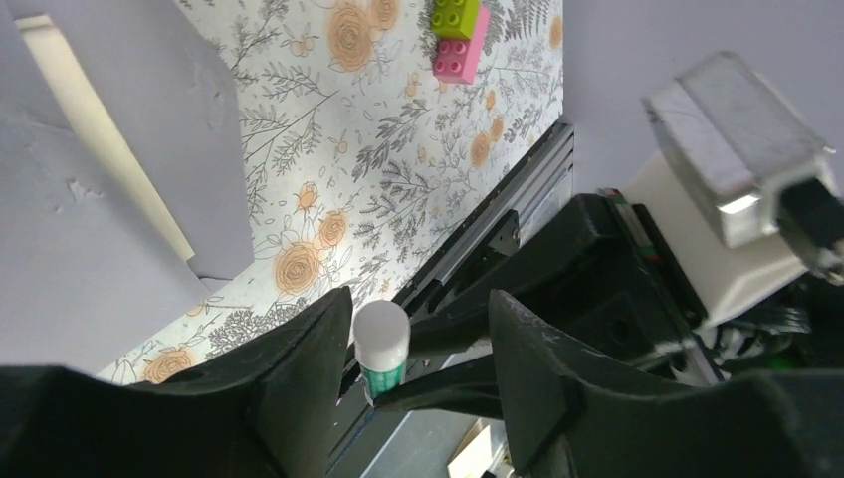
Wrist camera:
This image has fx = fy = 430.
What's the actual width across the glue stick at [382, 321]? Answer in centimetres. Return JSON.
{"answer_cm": 1.9}
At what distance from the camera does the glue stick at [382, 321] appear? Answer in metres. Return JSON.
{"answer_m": 0.154}
